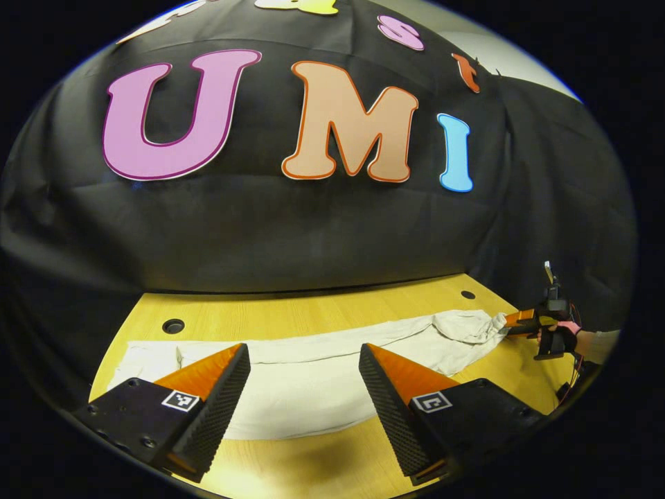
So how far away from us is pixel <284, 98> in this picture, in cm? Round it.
31 cm from the camera.

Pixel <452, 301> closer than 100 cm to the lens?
yes

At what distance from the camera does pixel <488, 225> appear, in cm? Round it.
68 cm from the camera.

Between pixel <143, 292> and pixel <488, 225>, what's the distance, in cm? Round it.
Just about 112 cm.

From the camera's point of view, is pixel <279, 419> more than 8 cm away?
yes

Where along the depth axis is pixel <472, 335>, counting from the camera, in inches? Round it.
Around 16 in.

